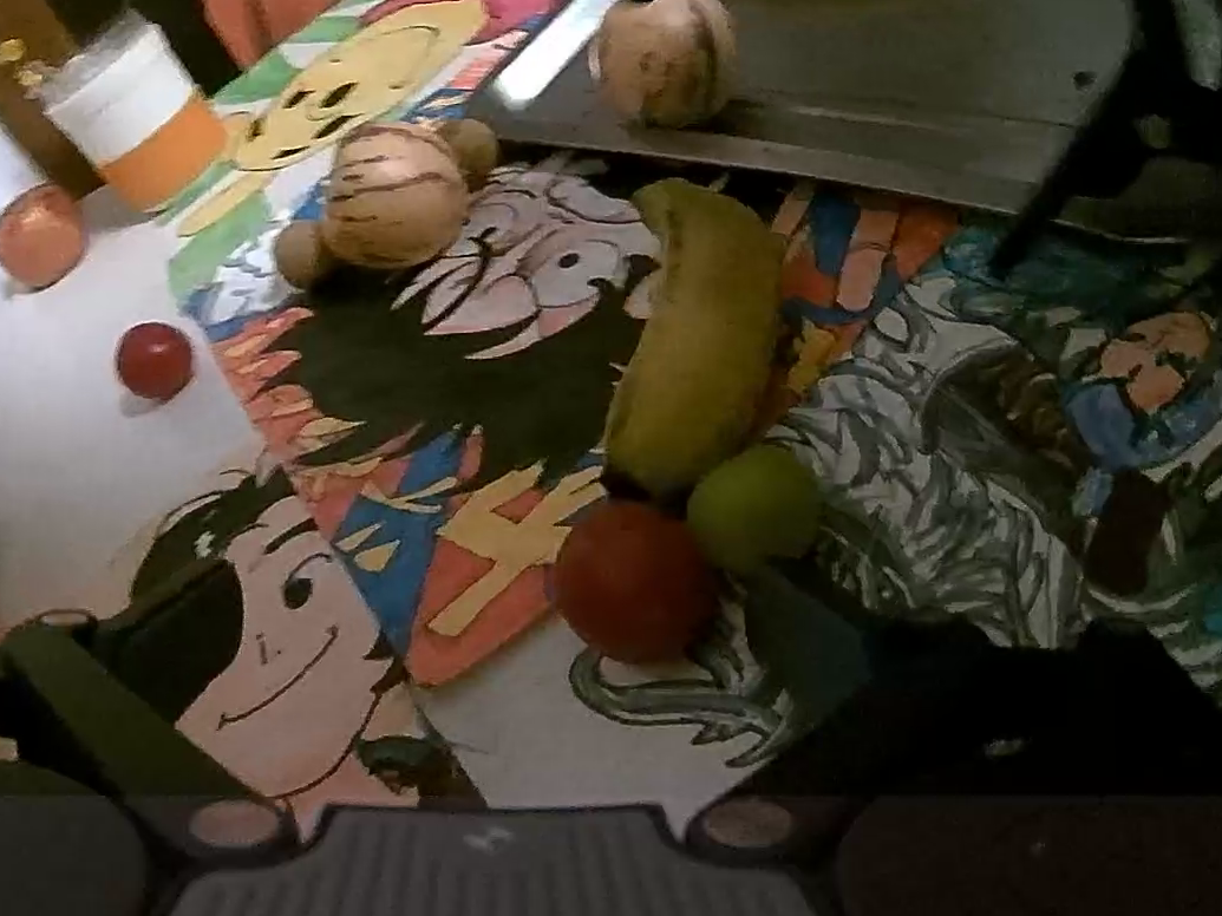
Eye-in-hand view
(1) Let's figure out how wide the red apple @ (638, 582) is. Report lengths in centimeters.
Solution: 3 centimeters
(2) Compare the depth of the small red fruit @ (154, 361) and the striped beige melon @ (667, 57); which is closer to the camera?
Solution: the striped beige melon
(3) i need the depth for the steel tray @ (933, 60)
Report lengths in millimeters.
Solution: 251 millimeters
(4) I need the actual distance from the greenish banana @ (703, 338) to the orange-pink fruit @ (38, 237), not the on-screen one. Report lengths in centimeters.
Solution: 45 centimeters
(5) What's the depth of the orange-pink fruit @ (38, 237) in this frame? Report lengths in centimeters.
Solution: 49 centimeters
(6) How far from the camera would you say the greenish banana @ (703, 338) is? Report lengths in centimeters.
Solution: 18 centimeters
